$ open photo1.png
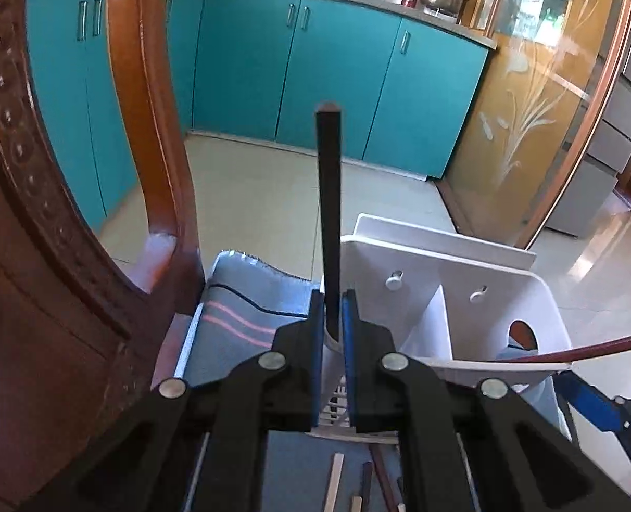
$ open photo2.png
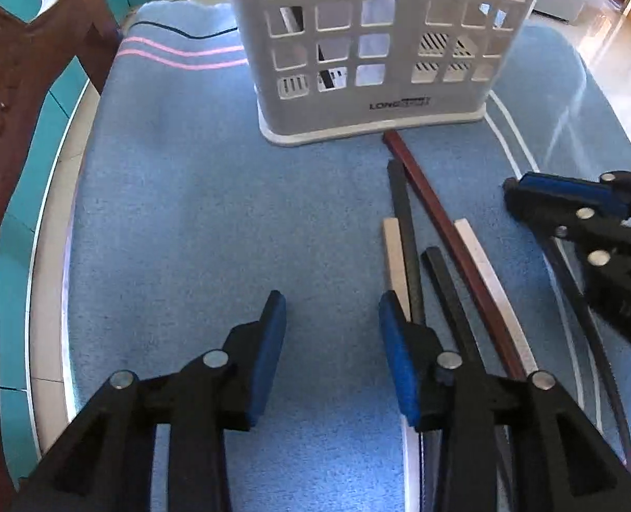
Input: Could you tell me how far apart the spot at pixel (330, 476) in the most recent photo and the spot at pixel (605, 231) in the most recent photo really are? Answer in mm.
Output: 143 mm
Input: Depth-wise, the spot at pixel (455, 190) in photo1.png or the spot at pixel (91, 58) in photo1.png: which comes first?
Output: the spot at pixel (91, 58) in photo1.png
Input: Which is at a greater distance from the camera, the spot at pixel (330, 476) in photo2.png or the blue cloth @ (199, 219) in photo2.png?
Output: the blue cloth @ (199, 219) in photo2.png
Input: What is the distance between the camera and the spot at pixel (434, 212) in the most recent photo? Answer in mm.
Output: 138 mm
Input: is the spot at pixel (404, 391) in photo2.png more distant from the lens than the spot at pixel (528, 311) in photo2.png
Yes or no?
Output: no
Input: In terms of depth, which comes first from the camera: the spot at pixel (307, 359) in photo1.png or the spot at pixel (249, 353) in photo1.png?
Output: the spot at pixel (307, 359) in photo1.png
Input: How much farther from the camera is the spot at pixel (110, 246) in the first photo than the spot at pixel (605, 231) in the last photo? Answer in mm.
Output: 819 mm
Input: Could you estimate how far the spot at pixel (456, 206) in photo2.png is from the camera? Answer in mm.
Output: 141 mm
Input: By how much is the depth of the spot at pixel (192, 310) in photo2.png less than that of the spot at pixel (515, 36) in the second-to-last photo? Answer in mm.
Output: 794 mm
